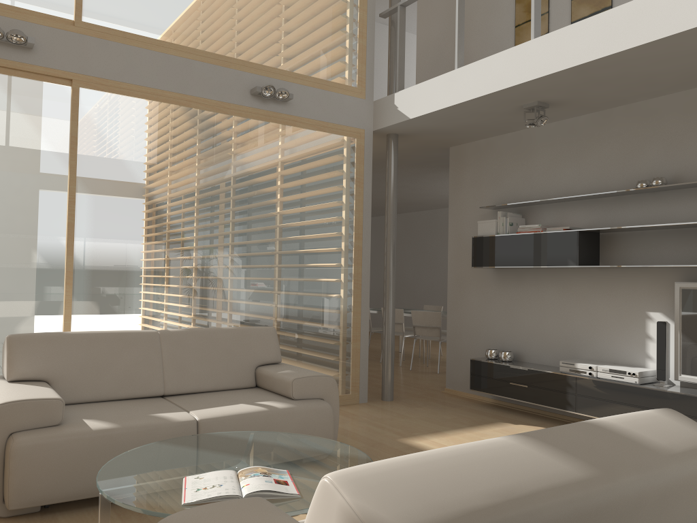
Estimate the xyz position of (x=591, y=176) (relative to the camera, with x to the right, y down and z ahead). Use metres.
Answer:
(2.10, -0.74, 5.24)

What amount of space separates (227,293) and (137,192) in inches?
43.4

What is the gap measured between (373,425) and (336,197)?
2.15m

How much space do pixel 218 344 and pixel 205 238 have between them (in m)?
1.19

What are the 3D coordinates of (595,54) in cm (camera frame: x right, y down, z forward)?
(164, -137, 400)

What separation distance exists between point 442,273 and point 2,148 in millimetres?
9131

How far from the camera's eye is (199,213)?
5019 millimetres

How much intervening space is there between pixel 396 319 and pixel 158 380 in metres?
5.15

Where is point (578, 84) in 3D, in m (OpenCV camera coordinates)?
(1.72, -1.32, 4.50)

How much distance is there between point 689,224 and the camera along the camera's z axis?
14.0 ft

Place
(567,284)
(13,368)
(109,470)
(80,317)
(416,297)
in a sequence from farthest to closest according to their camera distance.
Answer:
(416,297) → (567,284) → (80,317) → (13,368) → (109,470)

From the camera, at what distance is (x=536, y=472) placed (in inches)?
50.1

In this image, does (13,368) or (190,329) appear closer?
(13,368)

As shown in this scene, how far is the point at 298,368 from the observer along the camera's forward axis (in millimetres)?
4225

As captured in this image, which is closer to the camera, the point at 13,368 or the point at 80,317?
the point at 13,368

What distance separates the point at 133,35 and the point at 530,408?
4.72 m

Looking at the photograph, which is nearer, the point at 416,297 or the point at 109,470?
the point at 109,470

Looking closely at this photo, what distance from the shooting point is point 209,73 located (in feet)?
16.7

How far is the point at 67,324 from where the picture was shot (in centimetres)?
444

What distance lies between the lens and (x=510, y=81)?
460 cm

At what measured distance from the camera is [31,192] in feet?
14.2

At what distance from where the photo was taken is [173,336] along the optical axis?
160 inches

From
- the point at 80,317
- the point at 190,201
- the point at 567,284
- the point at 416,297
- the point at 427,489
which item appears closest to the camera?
the point at 427,489
